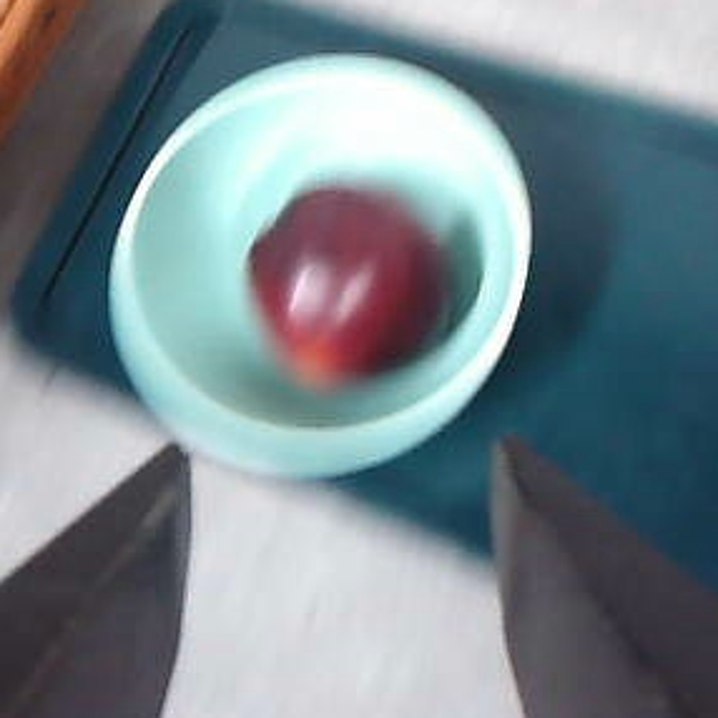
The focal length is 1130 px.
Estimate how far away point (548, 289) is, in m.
0.361
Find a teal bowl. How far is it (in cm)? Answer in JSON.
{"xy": [370, 121], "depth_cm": 35.8}
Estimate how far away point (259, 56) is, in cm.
41.5
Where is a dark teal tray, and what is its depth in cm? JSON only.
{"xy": [714, 272], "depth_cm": 35.0}
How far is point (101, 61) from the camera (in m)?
0.431
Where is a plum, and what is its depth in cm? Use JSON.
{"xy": [347, 267], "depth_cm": 31.8}
